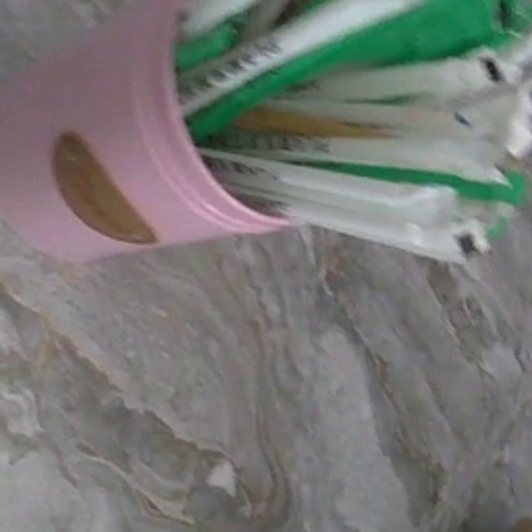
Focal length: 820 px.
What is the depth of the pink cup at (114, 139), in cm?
32.9
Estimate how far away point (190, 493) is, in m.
0.461
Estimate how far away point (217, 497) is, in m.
0.472
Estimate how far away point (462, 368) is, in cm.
61.3
